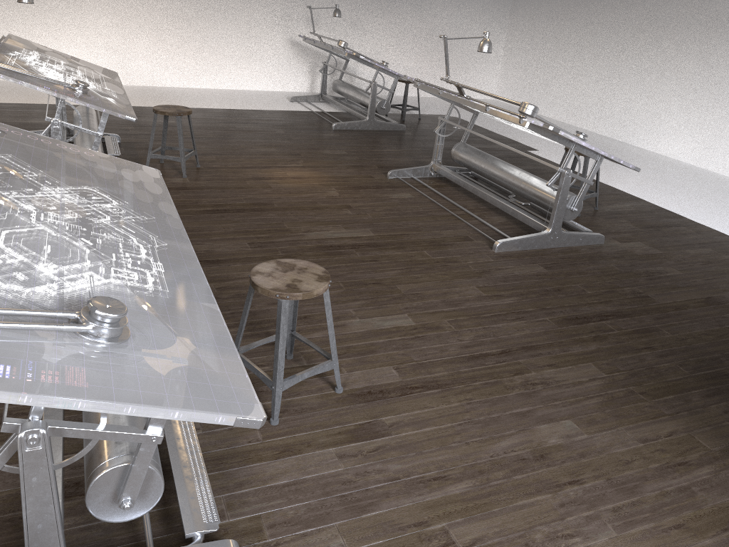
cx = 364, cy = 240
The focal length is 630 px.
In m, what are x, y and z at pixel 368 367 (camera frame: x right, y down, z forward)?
(0.02, 0.57, 2.84)

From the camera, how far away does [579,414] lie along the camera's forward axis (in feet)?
8.76

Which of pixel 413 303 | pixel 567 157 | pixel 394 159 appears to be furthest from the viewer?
pixel 394 159

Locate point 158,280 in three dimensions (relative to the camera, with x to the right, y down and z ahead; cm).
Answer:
(-63, 12, 194)

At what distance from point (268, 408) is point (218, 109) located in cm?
611

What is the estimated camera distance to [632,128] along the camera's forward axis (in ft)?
28.3

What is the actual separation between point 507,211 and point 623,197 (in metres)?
1.75

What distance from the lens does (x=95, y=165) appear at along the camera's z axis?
281 cm

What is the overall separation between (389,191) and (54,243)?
3719mm

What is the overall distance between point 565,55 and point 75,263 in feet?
30.5

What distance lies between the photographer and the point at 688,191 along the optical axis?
6494 mm

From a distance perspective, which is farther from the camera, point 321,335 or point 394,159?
point 394,159

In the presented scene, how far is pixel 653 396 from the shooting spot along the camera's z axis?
2.86 meters

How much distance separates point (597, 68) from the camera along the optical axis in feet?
29.9

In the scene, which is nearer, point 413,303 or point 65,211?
point 65,211

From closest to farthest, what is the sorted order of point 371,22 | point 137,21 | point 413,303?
point 413,303
point 137,21
point 371,22

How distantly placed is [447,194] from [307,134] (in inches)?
90.3

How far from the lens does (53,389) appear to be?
1250 mm

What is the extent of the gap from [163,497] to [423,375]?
1235mm

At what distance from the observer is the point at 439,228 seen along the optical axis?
184 inches

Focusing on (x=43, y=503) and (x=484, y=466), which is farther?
(x=484, y=466)

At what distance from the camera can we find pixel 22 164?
2421 mm

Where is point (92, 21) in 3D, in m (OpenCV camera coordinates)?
(-3.63, -2.94, 8.43)
